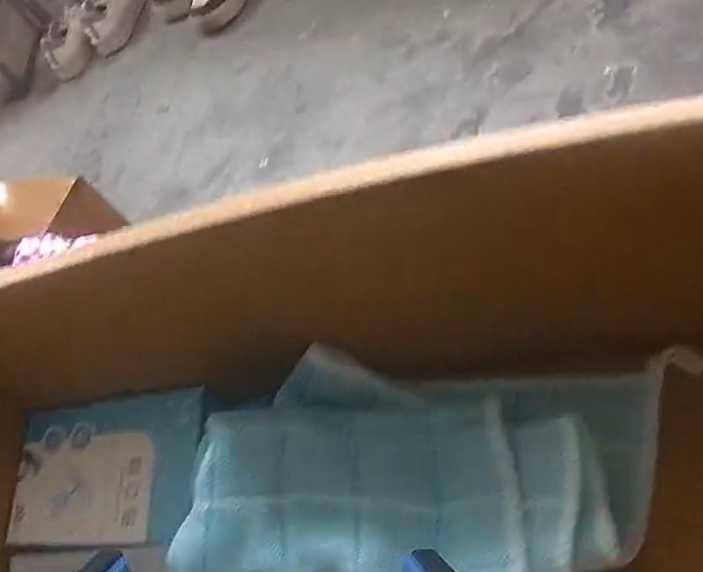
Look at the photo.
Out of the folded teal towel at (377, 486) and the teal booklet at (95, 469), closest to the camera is the folded teal towel.
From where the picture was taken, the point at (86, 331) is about 29.0 centimeters away.
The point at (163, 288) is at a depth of 26.4 centimeters.
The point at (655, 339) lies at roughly 26.1 centimeters from the camera.
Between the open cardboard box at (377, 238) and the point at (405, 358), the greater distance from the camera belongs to the point at (405, 358).
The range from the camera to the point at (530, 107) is 102.8 centimeters.
